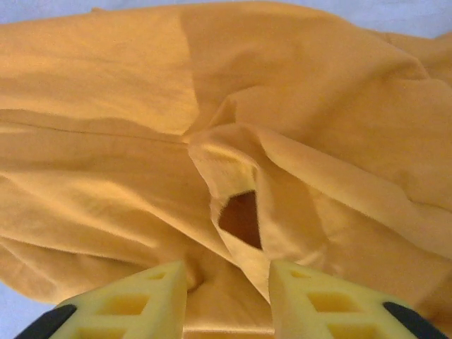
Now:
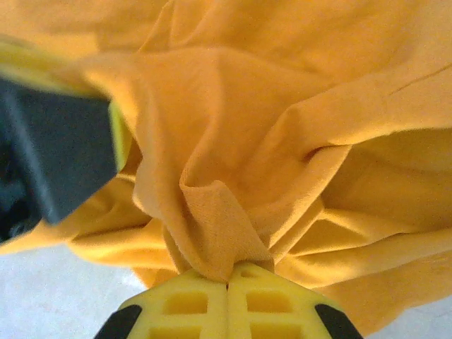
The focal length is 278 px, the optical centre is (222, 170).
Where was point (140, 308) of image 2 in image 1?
on the gripper
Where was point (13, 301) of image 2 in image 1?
out of view
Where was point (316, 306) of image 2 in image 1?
on the gripper
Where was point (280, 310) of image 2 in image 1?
on the gripper
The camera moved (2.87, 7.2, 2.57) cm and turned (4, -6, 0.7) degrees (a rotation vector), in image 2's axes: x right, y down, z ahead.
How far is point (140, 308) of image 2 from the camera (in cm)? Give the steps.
Match in image 1: it moves with the camera, so can't triangulate
Depth by eye ~ 6.2 cm
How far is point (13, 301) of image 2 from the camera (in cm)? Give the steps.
Match in image 1: out of view, so can't triangulate
Depth by eye ~ 24.1 cm
